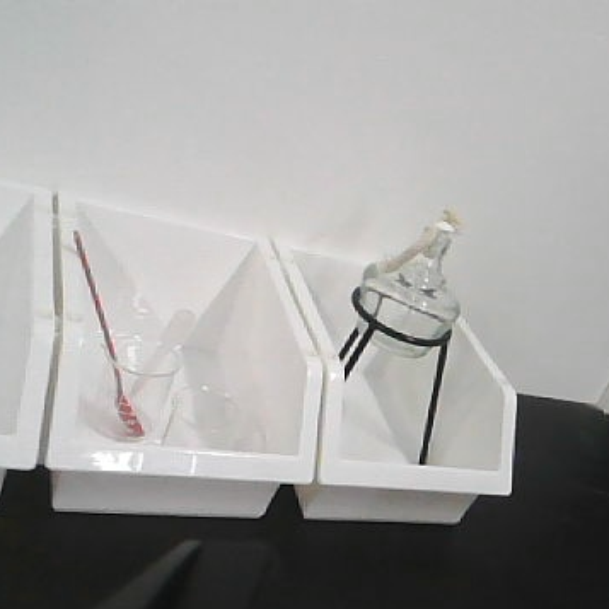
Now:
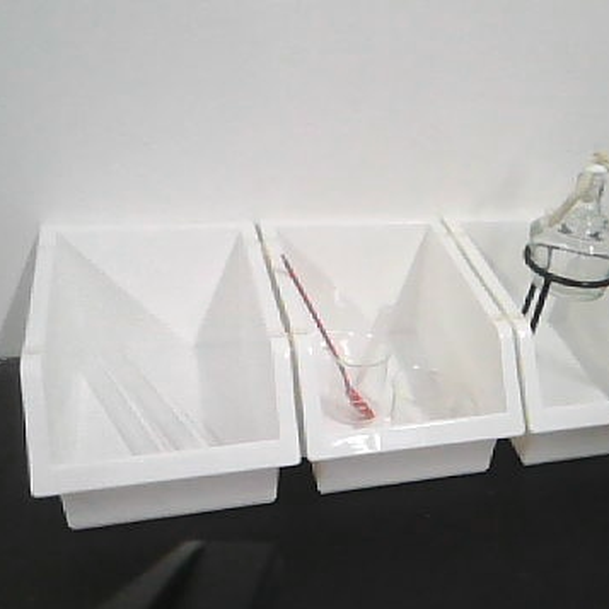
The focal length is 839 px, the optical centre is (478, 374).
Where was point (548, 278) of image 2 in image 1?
[373, 325]
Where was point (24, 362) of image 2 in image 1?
out of view
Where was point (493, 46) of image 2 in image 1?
[364, 78]
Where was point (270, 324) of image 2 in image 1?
[38, 302]
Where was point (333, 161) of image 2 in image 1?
[163, 147]
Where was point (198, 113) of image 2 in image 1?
[14, 51]
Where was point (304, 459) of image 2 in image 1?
[40, 465]
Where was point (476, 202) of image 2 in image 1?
[313, 232]
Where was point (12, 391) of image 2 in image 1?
out of view
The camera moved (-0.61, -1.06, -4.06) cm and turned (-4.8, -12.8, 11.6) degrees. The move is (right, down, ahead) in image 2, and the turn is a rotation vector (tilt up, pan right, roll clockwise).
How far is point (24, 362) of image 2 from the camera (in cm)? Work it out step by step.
Same point in image 1: out of view, so can't triangulate
Estimated depth ≈ 50.0 cm
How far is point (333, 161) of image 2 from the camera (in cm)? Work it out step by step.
Same point in image 1: (163, 147)
Lens distortion: small
With the camera's turn undone = (163, 147) rotated by (4.8, 12.8, -11.6) degrees = (314, 134)
Shift in y = 134 - 161 = -27 px
Pixels from centre = 134 - 374 = -240 px
Depth = (focal length * move down - pixels from centre * move ahead) / shift = (839 * (-1.06) - (-240) * (-4.06)) / (-27) = (-889.34 - 974.4) / (-27) = -1863.74 / (-27) = 69.0 cm
